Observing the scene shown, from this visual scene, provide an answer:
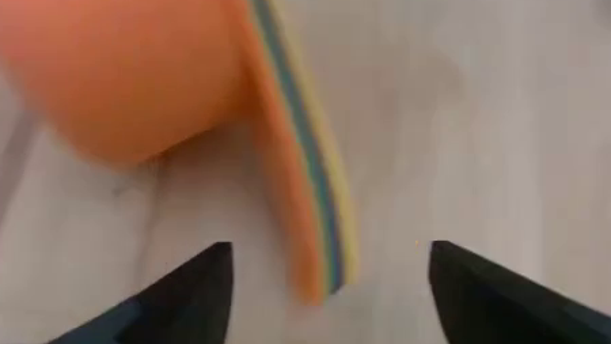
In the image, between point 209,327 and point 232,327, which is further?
point 232,327

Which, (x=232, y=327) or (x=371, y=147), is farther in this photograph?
(x=371, y=147)

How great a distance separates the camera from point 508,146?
0.18m

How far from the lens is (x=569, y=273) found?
16.4cm

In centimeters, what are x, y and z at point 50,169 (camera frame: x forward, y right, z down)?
(14.5, -8.7, -0.1)

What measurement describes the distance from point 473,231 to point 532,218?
2.6 cm

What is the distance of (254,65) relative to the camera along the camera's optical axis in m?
0.11

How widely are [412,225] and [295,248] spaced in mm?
44

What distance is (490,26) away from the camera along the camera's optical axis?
0.20 m

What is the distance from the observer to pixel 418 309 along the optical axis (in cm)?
15.0

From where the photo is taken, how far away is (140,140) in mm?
117

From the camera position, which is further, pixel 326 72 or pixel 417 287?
pixel 326 72

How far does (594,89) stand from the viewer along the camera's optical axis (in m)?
0.20

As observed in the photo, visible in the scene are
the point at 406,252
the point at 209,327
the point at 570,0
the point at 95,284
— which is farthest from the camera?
the point at 570,0

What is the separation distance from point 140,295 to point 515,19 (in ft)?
0.65

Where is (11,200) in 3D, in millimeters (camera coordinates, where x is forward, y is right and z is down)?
(140, -97, 9)

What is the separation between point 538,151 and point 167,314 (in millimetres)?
164

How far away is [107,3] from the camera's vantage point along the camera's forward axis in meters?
0.09

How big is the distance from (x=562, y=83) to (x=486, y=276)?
145 millimetres

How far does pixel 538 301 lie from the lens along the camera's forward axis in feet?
0.24

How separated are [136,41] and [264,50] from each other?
0.03 meters

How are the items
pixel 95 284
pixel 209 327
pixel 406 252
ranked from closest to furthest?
pixel 209 327
pixel 95 284
pixel 406 252

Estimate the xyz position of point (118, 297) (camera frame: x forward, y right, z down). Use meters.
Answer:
(0.136, -0.059, 0.040)
